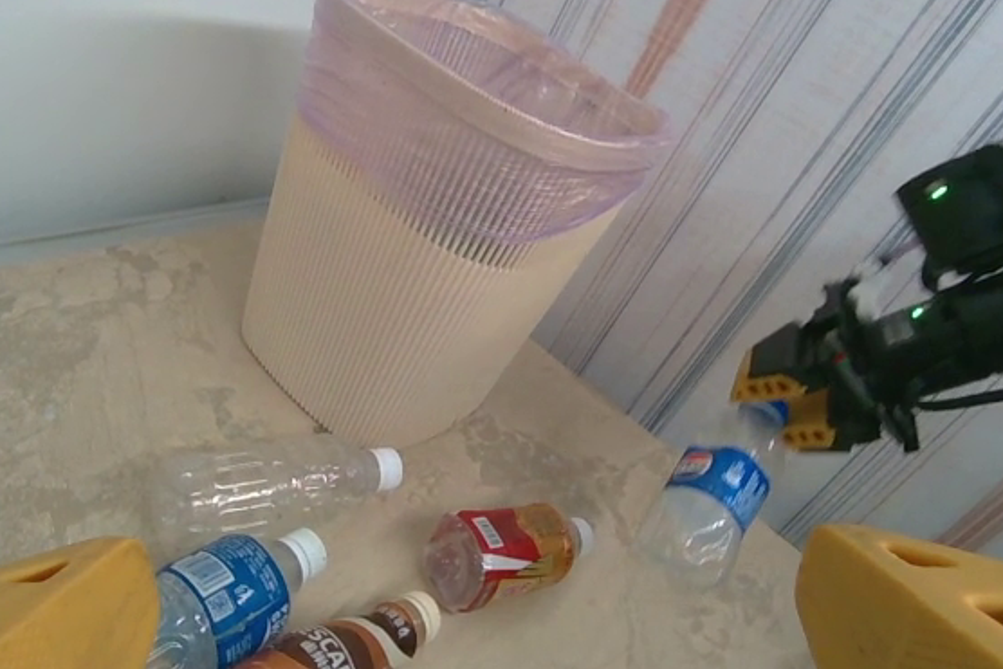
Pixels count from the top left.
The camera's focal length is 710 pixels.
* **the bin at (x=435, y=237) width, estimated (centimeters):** 24
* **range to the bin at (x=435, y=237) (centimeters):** 46
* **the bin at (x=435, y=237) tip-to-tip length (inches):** 15
